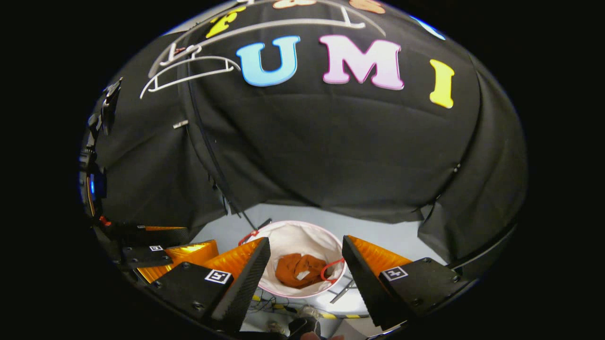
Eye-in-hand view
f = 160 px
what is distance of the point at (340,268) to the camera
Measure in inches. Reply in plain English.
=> 14.6 inches.
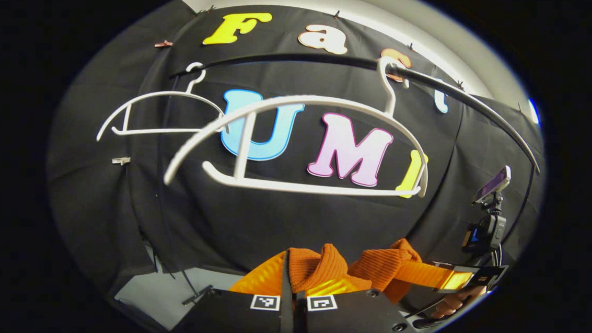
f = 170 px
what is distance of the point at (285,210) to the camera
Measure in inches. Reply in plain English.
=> 29.4 inches.
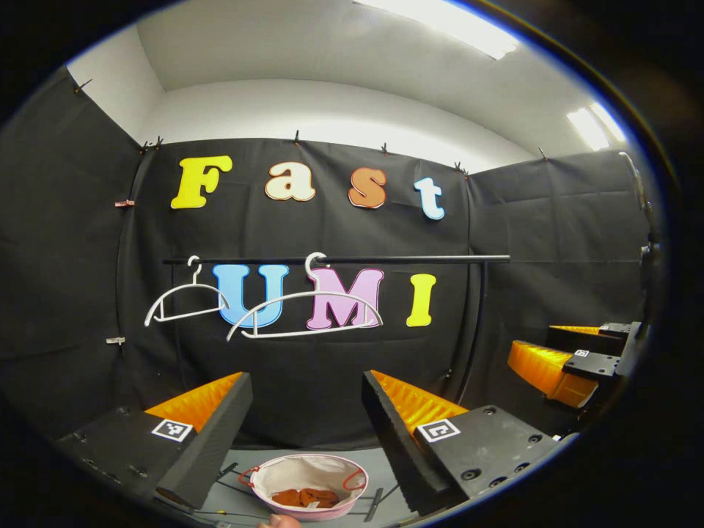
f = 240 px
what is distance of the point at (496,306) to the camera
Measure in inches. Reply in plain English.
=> 41.3 inches.
